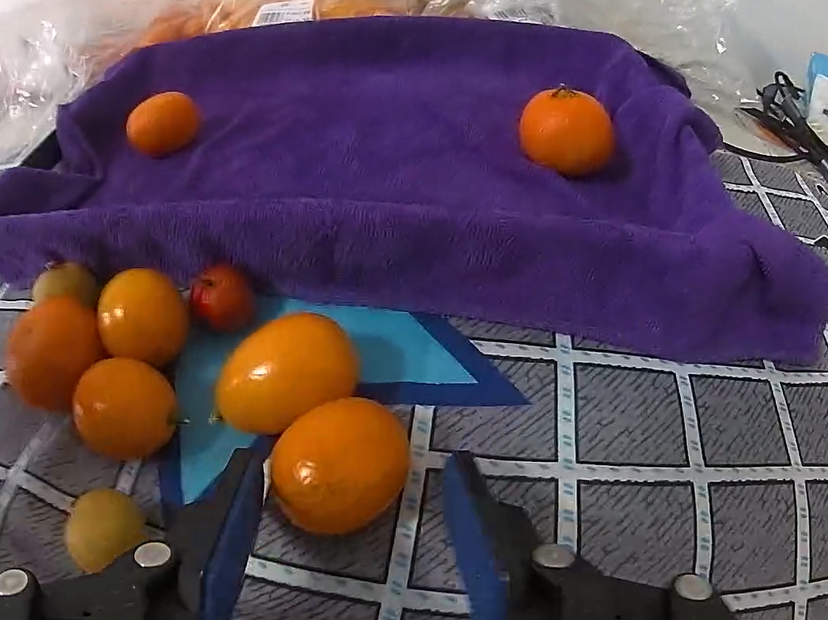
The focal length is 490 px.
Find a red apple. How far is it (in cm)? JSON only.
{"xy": [221, 298], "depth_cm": 15.7}
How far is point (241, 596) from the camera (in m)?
0.112
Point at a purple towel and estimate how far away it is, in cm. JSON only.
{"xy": [357, 166], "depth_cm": 20.9}
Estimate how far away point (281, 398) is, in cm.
12.6
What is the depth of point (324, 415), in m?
0.114
